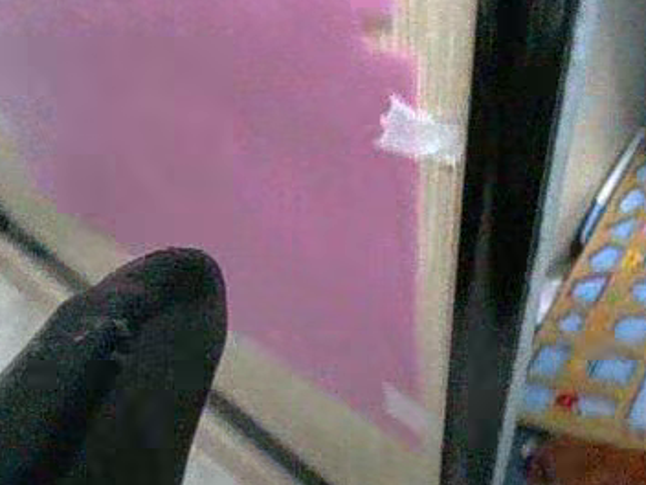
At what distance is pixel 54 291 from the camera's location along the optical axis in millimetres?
991

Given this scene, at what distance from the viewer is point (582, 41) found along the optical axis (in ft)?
0.873

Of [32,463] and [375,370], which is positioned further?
[375,370]

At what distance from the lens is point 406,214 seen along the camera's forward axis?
15.16 inches

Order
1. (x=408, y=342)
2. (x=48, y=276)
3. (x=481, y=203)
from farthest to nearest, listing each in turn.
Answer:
(x=48, y=276)
(x=408, y=342)
(x=481, y=203)

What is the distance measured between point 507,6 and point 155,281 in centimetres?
22.5

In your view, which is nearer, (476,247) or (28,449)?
(28,449)

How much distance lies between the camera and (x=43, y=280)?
100.2 centimetres

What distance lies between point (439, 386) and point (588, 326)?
6.25 inches

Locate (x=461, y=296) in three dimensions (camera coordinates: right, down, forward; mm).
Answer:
(74, 29, 392)

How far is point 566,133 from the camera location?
0.294 metres

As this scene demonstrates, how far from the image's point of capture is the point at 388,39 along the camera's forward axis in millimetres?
323

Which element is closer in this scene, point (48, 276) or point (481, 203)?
point (481, 203)

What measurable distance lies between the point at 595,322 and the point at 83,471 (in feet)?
1.772

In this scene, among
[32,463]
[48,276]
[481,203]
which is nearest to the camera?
[32,463]

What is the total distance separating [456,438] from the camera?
1.582 feet

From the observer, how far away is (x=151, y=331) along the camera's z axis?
3.06 inches

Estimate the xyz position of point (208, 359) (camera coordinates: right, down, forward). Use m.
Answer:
(-0.015, 0.015, 0.100)

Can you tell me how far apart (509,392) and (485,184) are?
0.474 feet

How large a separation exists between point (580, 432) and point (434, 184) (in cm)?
24.3

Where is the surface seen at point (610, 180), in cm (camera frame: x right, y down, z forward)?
(24.5, -5.3, 61.3)

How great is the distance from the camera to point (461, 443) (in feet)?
1.585

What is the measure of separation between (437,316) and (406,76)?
15.1 cm
